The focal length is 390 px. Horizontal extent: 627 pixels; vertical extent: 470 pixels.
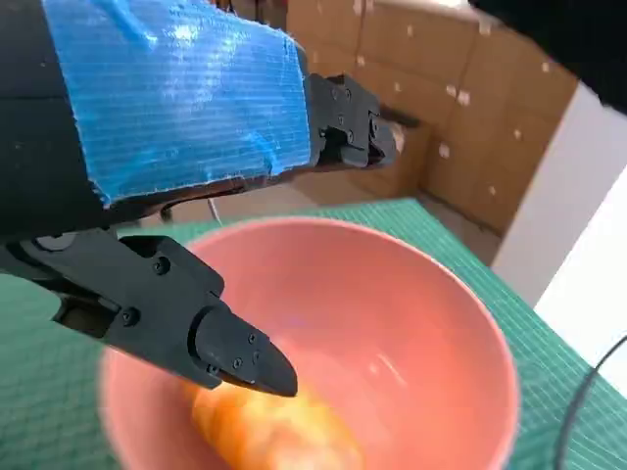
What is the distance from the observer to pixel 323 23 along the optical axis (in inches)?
84.89

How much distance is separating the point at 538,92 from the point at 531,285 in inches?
33.81

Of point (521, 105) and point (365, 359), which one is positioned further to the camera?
point (521, 105)

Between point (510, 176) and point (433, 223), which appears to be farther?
point (510, 176)

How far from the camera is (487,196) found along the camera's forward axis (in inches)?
65.81

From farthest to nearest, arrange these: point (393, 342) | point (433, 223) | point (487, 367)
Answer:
point (433, 223), point (393, 342), point (487, 367)

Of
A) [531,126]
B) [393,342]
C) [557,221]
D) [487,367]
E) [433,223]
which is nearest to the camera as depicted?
[487,367]

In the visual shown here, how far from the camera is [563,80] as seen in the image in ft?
4.345

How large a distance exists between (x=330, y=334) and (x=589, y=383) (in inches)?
7.76

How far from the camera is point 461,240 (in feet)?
5.393

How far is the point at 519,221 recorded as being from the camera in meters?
0.910

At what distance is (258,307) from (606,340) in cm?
97.9

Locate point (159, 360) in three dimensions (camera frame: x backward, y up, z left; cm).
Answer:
(-8.4, -2.7, 3.3)

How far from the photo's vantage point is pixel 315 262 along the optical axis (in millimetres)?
284

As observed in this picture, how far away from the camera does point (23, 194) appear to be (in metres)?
0.050

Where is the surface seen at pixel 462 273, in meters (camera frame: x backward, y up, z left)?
(-0.392, -0.037, -0.154)

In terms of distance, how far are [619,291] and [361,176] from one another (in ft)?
4.154

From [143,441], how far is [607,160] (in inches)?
35.10

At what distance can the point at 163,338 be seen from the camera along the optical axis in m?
0.084

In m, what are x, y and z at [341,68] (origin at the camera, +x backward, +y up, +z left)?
(-2.149, 0.952, -0.164)

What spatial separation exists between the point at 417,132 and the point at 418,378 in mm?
1620

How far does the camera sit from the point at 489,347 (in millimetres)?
209

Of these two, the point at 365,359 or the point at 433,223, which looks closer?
the point at 365,359
